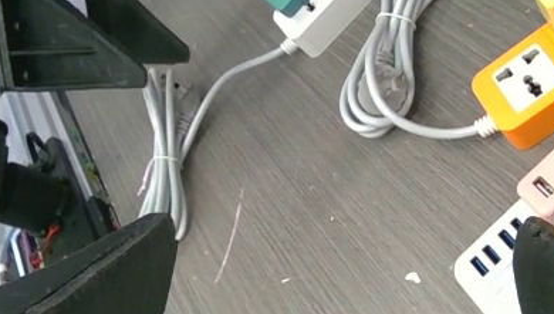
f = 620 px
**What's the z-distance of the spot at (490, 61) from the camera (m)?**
Estimated at 0.406 meters.

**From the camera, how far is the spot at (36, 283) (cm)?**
About 10.4 centimeters.

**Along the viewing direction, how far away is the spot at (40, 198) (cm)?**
The camera is 64.3 centimeters from the spot at (40, 198).

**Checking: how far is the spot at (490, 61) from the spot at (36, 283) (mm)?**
Roughly 365 millimeters.

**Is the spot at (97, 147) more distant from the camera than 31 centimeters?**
yes

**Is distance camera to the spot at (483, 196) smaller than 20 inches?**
yes

